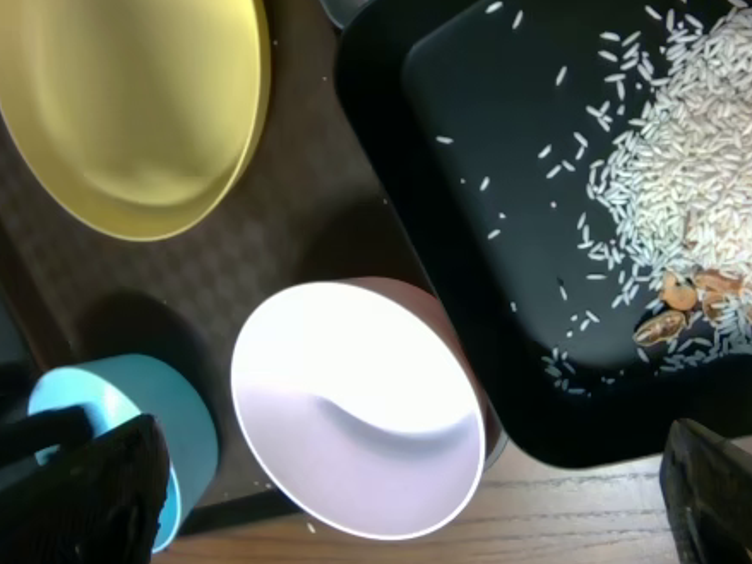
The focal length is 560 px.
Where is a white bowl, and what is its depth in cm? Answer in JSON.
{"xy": [357, 400], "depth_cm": 28.8}
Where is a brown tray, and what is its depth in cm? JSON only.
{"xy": [110, 297], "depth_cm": 34.7}
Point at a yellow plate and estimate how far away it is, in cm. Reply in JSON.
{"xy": [125, 36], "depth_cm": 28.7}
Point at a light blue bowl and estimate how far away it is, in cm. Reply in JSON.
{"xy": [122, 386], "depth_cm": 29.5}
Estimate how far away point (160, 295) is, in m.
0.328
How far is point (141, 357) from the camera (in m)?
0.334
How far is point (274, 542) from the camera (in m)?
0.353
